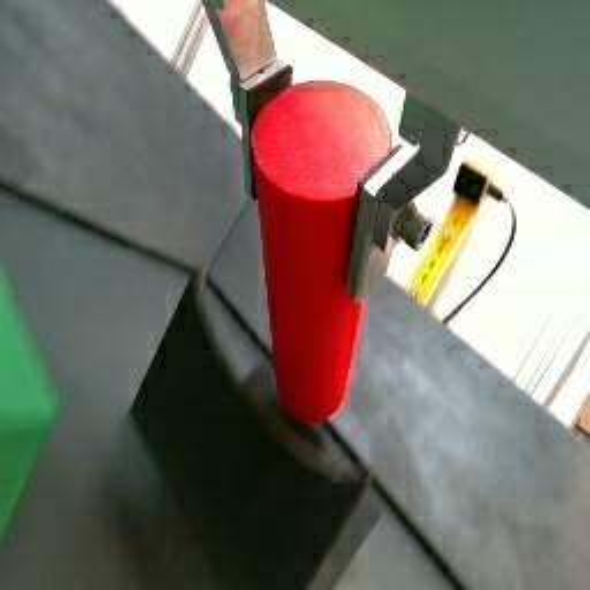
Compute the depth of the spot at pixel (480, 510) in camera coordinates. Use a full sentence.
The spot at pixel (480, 510) lies at roughly 13.3 inches from the camera.

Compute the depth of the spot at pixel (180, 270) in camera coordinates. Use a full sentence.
The spot at pixel (180, 270) lies at roughly 18.4 inches from the camera.

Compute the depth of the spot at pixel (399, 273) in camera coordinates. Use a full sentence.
The spot at pixel (399, 273) lies at roughly 23.8 inches from the camera.

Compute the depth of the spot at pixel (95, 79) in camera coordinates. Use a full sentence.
The spot at pixel (95, 79) lies at roughly 14.9 inches from the camera.

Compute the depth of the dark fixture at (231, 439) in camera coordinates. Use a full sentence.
The dark fixture at (231, 439) lies at roughly 6.6 inches from the camera.

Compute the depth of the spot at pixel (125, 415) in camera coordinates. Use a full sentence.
The spot at pixel (125, 415) lies at roughly 7.9 inches from the camera.

